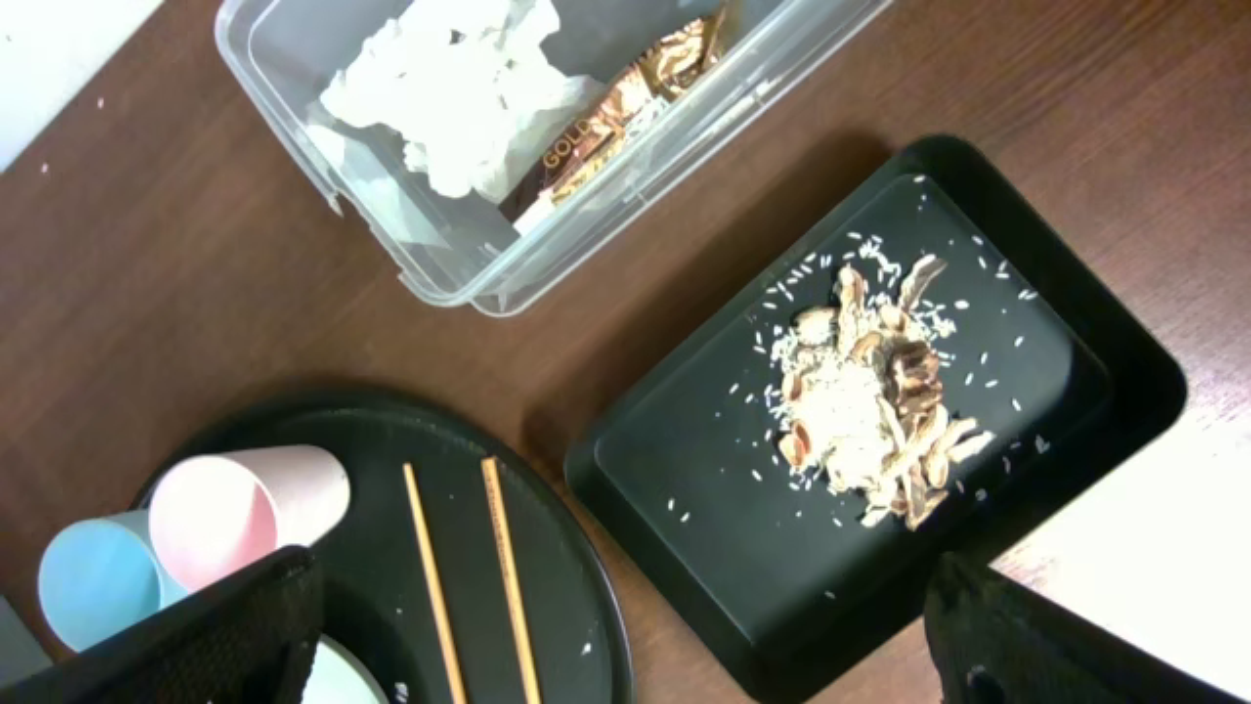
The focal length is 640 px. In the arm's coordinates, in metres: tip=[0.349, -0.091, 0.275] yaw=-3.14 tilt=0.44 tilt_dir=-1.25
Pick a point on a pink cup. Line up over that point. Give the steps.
Pink cup: at (249, 501)
Spot straight below the gripper: (692, 403)
Error right in the image ≈ -0.242 m
Error up in the image ≈ -0.056 m
Image right, in the arm's axes = (cos(yaw), sin(yaw)) = (cos(-3.14), sin(-3.14)) = (-1.000, -0.002)
Image up, in the arm's axes = (-sin(yaw), cos(yaw)) = (0.002, -1.000)
Move = error right × image right + error up × image up = -0.242 × (-1.000, -0.002) + (-0.056) × (0.002, -1.000) = (0.242, 0.056) m
Target = tip + move = (0.349, -0.091) + (0.242, 0.056) = (0.591, -0.035) m
Length of the move = √(0.242² + 0.056²) = 0.248 m
Lined up before the move (within 0.02 m)? 0.248 ≥ 0.02, so no
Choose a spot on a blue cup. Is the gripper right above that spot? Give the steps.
Blue cup: at (106, 585)
Spot straight below the gripper: (692, 403)
Error right in the image ≈ -0.340 m
Error up in the image ≈ -0.111 m
Image right, in the arm's axes = (cos(yaw), sin(yaw)) = (cos(-3.14), sin(-3.14)) = (-1.000, -0.002)
Image up, in the arm's axes = (-sin(yaw), cos(yaw)) = (0.002, -1.000)
Move = error right × image right + error up × image up = -0.340 × (-1.000, -0.002) + (-0.111) × (0.002, -1.000) = (0.340, 0.112) m
Target = tip + move = (0.349, -0.091) + (0.340, 0.112) = (0.689, 0.021) m
Length of the move = √(0.340² + 0.112²) = 0.358 m
Lined up (within 0.02 m)? 0.358 ≥ 0.02, so no
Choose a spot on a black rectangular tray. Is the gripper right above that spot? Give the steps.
Black rectangular tray: at (792, 585)
Spot straight below the gripper: (692, 403)
Error right in the image ≈ 0.060 m
Error up in the image ≈ -0.106 m
Image right, in the arm's axes = (cos(yaw), sin(yaw)) = (cos(-3.14), sin(-3.14)) = (-1.000, -0.002)
Image up, in the arm's axes = (-sin(yaw), cos(yaw)) = (0.002, -1.000)
Move = error right × image right + error up × image up = 0.060 × (-1.000, -0.002) + (-0.106) × (0.002, -1.000) = (-0.060, 0.106) m
Target = tip + move = (0.349, -0.091) + (-0.060, 0.106) = (0.289, 0.015) m
Length of the move = √((-0.060)² + 0.106²) = 0.122 m
Lined up (within 0.02 m)? 0.122 ≥ 0.02, so no
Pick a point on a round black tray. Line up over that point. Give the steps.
Round black tray: at (384, 431)
Spot straight below the gripper: (692, 403)
Error right in the image ≈ -0.192 m
Error up in the image ≈ -0.022 m
Image right, in the arm's axes = (cos(yaw), sin(yaw)) = (cos(-3.14), sin(-3.14)) = (-1.000, -0.002)
Image up, in the arm's axes = (-sin(yaw), cos(yaw)) = (0.002, -1.000)
Move = error right × image right + error up × image up = -0.192 × (-1.000, -0.002) + (-0.022) × (0.002, -1.000) = (0.192, 0.022) m
Target = tip + move = (0.349, -0.091) + (0.192, 0.022) = (0.541, -0.069) m
Length of the move = √(0.192² + 0.022²) = 0.193 m
Lined up before the move (within 0.02 m)? 0.193 ≥ 0.02, so no
